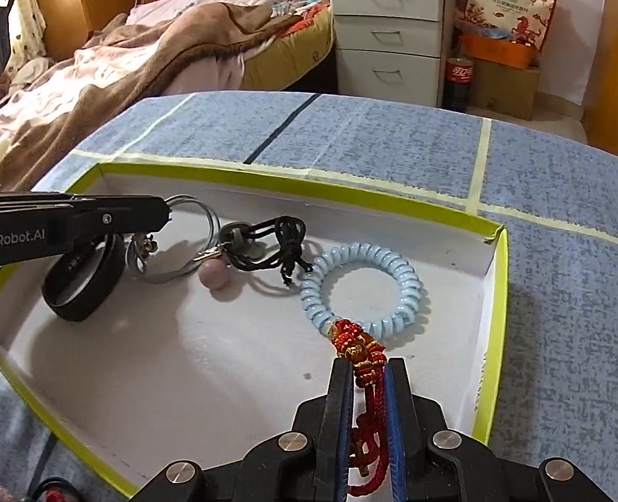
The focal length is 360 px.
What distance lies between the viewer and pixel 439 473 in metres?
0.065

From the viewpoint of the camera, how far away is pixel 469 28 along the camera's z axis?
1.121 metres

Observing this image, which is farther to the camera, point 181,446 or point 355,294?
point 355,294

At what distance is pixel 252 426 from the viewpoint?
0.420ft

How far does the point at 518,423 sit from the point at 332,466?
0.287 feet

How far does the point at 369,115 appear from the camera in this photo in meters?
0.278

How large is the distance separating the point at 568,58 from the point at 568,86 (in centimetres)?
14.1

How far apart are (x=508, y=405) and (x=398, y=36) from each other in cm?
125.1

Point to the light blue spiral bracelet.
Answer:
(368, 285)

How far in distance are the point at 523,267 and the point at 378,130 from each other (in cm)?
15.0

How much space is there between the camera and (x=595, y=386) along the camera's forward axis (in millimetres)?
111

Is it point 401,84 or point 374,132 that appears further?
point 401,84

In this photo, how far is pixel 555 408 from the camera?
0.362ft

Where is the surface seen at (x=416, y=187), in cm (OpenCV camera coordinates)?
(6.4, -3.9, 21.2)

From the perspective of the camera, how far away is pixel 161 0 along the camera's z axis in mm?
1548

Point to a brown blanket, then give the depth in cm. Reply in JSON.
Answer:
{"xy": [149, 48], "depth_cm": 103.5}

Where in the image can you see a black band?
(84, 279)

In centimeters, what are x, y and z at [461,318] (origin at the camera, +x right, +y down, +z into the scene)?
(6.6, 2.9, 14.6)

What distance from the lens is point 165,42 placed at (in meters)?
0.710

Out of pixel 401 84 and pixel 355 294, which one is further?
pixel 401 84
